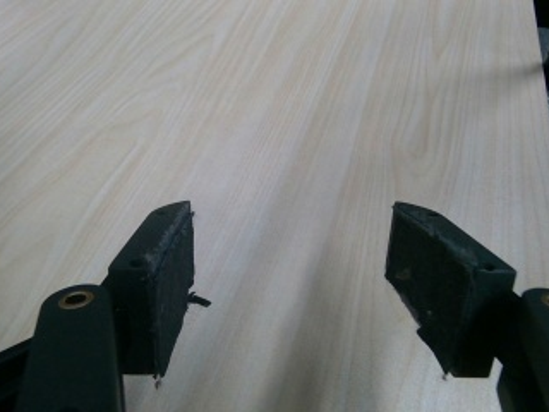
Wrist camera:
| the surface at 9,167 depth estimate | 8.4 in. |
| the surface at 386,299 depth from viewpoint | 6.4 in. |
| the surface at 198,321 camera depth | 6.2 in. |
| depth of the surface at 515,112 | 9.1 in. |
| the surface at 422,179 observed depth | 7.9 in. |
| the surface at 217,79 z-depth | 10.2 in. |
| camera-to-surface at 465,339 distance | 3.0 in. |
